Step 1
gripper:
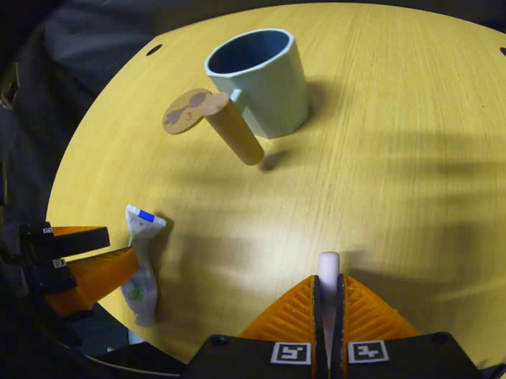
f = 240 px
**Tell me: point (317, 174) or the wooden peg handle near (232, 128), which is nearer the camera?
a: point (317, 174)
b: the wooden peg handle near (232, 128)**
b

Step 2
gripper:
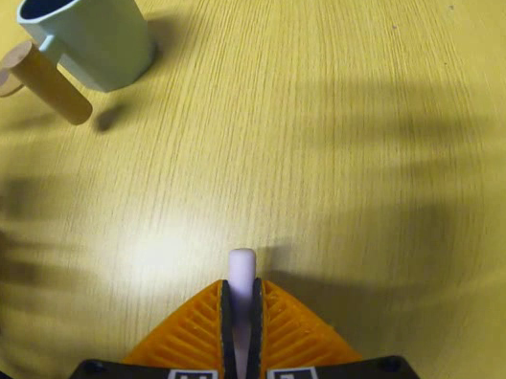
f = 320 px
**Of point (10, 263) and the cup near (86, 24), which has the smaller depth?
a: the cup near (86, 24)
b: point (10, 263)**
a

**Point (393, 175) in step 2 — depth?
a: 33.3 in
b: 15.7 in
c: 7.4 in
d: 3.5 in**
c

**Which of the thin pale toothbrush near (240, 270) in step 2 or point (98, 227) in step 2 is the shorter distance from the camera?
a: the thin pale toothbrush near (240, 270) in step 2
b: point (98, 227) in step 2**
a

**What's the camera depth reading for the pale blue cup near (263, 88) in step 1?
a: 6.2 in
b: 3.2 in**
a

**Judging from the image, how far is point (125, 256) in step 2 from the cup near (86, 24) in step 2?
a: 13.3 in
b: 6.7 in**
b

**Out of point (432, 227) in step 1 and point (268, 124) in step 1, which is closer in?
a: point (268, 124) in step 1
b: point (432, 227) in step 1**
b

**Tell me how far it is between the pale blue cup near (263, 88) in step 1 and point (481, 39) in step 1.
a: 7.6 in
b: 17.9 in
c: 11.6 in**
b

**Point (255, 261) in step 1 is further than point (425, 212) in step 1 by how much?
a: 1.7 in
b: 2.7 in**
a

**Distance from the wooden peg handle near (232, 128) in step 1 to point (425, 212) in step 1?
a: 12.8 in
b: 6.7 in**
b

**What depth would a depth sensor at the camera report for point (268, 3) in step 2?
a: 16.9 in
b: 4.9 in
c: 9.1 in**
c

